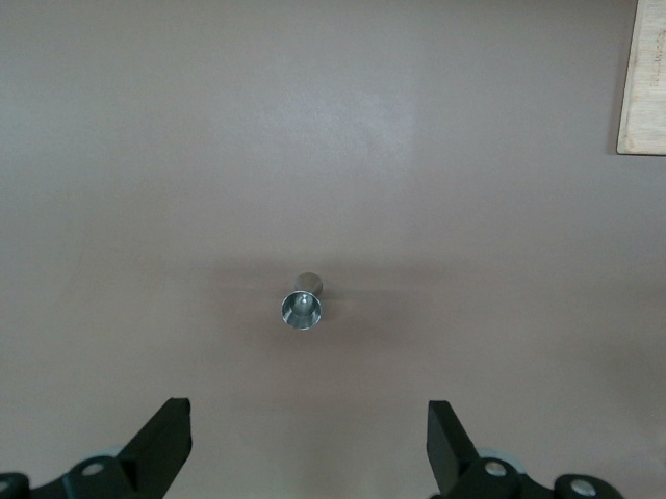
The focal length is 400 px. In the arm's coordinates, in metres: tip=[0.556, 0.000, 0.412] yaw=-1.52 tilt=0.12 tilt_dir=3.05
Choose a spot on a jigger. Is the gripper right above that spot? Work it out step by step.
Jigger: pixel (302, 307)
Spot straight below the gripper: (334, 237)
Error right in the picture ~ -0.039 m
Error up in the picture ~ -0.071 m
Picture right, in the arm's axes = (cos(yaw), sin(yaw)) = (cos(-1.52), sin(-1.52)) = (0.051, -0.999)
Picture up, in the arm's axes = (-sin(yaw), cos(yaw)) = (0.999, 0.051)
Move = error right * picture right + error up * picture up = -0.039 * (0.051, -0.999) + (-0.071) * (0.999, 0.051) = (-0.073, 0.035) m
New position = tip + move = (0.556, 0.000) + (-0.073, 0.035) = (0.483, 0.035) m
Length of the move = sqrt((-0.073)**2 + 0.035**2) = 0.081 m
Lined up (within 0.02 m)? 0.081 >= 0.02, so no
